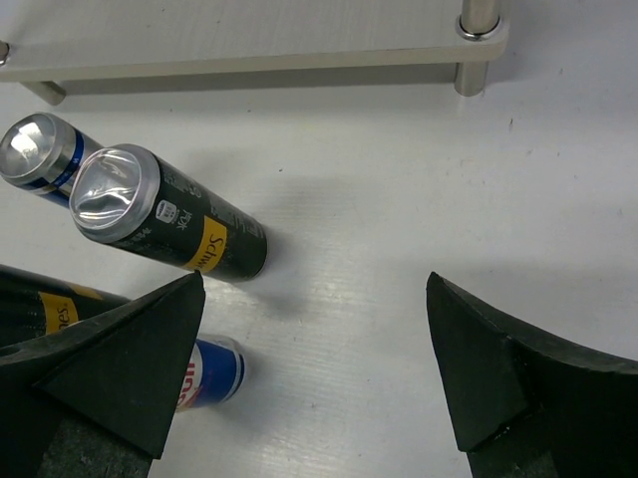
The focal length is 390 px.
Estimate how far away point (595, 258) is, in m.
0.266
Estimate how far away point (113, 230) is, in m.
0.195
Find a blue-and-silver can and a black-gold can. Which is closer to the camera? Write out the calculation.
Blue-and-silver can: pixel (43, 149), depth ≈ 23.9 cm
Black-gold can: pixel (134, 204), depth ≈ 19.3 cm
Compare the depths: 19.3 < 23.9
Answer: black-gold can
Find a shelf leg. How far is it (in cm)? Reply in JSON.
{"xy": [47, 90], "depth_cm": 43.6}
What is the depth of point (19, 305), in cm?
22.9
